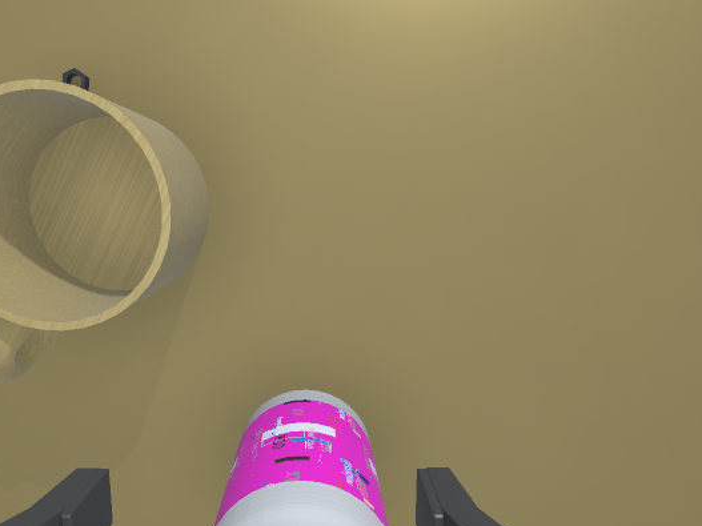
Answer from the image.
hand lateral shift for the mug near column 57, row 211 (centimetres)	left: 11
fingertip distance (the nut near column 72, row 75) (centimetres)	22
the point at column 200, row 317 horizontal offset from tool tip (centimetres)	left: 5
